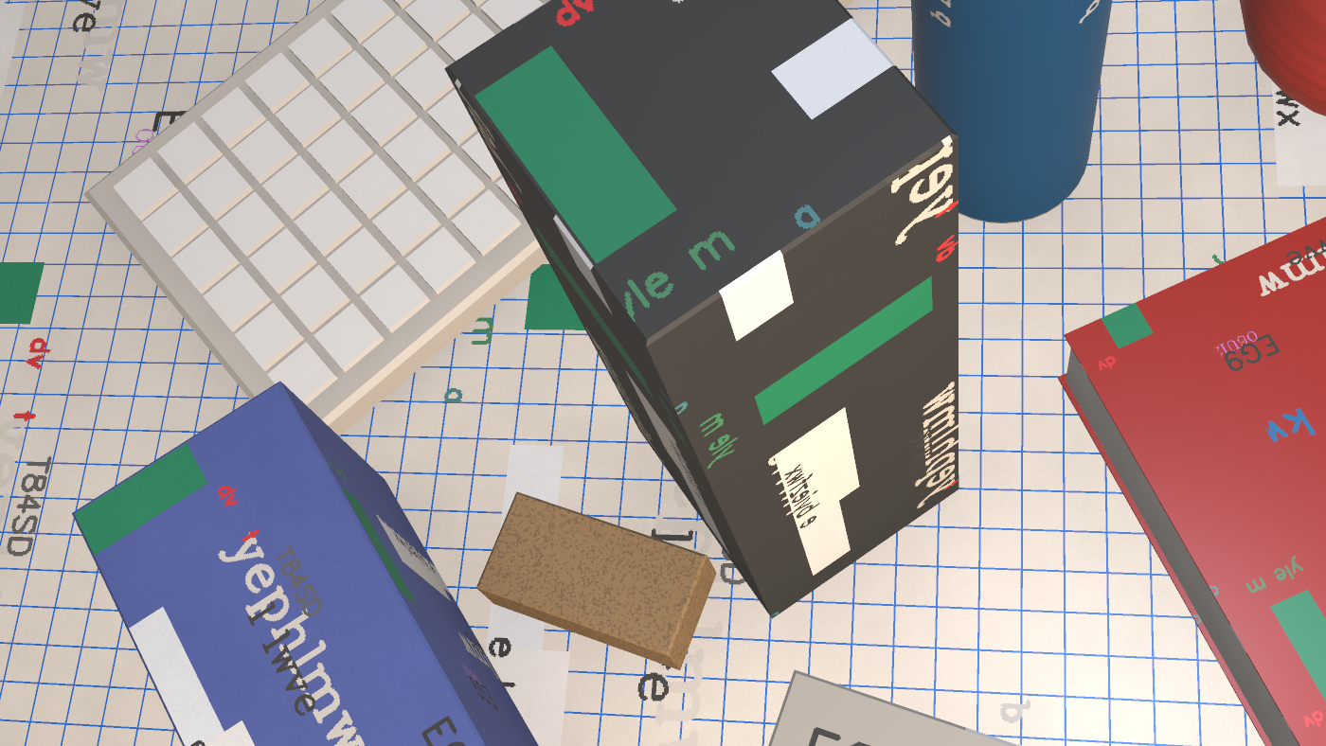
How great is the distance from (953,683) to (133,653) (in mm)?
251

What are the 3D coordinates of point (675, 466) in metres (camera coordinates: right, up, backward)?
(0.003, -0.025, -0.443)

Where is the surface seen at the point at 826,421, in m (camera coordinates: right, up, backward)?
(0.037, -0.011, -0.371)

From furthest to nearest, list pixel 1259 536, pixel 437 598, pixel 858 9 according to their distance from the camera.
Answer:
pixel 858 9
pixel 437 598
pixel 1259 536

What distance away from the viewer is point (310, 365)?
0.517 metres

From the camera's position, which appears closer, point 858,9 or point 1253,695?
point 1253,695

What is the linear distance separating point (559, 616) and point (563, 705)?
0.100ft

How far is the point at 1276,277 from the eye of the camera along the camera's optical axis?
45.7 centimetres

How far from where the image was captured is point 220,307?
53.1cm

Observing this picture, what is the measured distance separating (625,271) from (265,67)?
31.2 centimetres

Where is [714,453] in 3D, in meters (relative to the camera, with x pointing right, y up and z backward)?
(0.011, -0.017, -0.347)

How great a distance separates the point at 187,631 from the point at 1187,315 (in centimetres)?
28.2

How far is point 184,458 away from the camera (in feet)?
1.417

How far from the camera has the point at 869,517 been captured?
454 mm

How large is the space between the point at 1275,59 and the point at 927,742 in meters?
0.232

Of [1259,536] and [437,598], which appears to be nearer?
[1259,536]

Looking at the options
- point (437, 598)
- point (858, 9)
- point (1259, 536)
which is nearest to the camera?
point (1259, 536)

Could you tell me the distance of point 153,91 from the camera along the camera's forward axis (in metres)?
0.588

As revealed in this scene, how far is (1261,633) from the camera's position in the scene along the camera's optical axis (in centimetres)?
42.3

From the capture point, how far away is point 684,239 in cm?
29.2

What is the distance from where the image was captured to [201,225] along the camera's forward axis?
54.4cm

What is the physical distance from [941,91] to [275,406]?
20.0 cm
